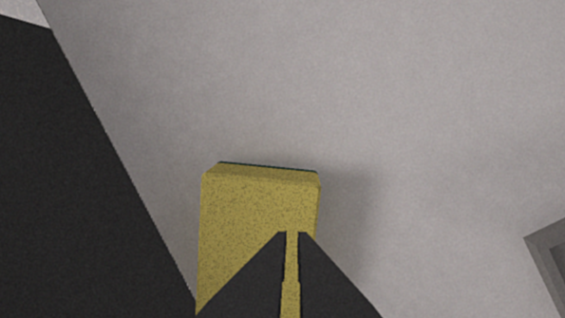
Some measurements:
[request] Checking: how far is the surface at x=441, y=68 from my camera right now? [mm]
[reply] Looks like 206 mm.
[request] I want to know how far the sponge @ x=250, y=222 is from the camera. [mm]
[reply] About 191 mm from the camera.
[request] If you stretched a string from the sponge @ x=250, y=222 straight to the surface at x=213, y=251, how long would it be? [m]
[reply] approx 0.030 m
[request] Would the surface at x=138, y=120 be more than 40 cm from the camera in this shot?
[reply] no
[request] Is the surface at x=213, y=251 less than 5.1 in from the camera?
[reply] no
